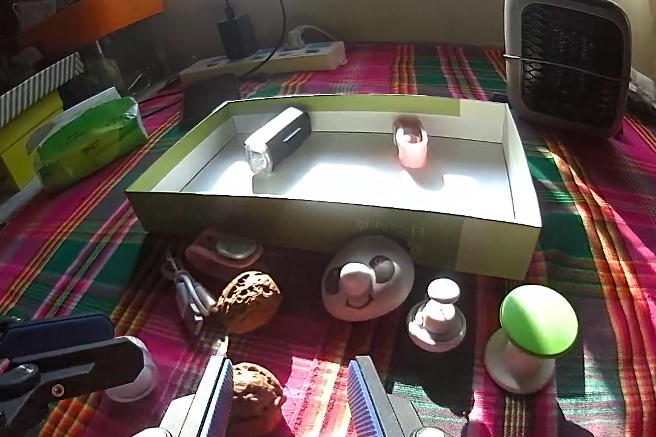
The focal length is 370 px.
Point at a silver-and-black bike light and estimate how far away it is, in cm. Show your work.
Position in the image: (277, 142)
Opposite edges: (264, 124), (290, 155)
Size in the image = √((290 - 264)² + (155 - 124)²) = 40 px
Actual size ≈ 3.1 cm
Depth = focal length × actual size / size in the image = 370 × 3.1 / 40 = 28.7 cm
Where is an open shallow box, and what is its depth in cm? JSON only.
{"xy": [325, 223], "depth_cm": 18.4}
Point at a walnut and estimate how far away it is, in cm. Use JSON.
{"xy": [256, 396], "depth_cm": 12.6}
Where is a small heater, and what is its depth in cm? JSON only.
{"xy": [567, 56], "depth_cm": 19.9}
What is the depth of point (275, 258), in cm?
20.9
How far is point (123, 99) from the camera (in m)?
0.37
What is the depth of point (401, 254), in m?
0.16
